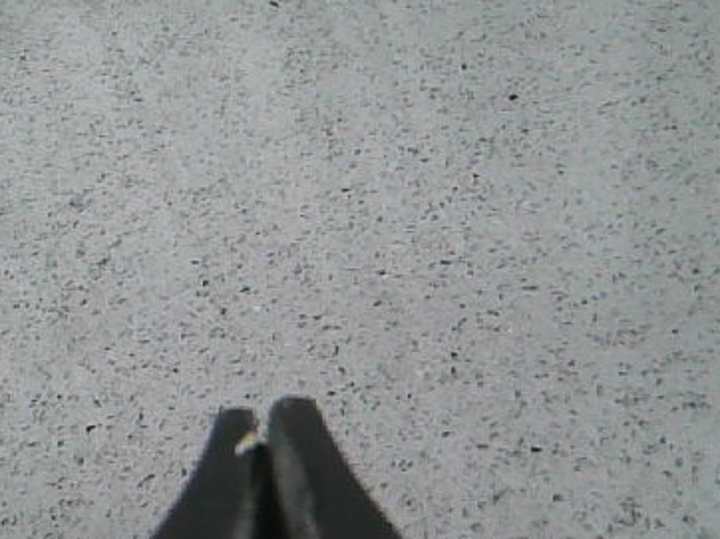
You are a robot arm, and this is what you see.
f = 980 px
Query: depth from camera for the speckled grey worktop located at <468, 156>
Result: 34.9 centimetres
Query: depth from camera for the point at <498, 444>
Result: 27.5 centimetres
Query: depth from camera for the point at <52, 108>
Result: 40.6 centimetres
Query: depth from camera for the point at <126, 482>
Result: 28.4 centimetres
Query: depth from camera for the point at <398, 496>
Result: 27.0 centimetres
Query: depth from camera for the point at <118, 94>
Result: 40.4 centimetres
